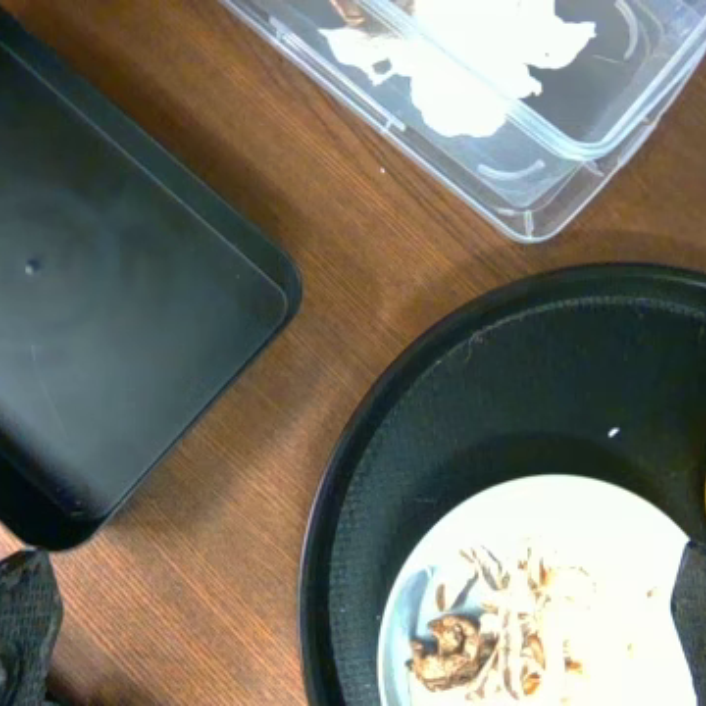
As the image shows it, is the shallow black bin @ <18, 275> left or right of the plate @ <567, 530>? left
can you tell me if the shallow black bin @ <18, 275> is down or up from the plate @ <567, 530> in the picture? up
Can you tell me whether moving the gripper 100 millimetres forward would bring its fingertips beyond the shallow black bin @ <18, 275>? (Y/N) N
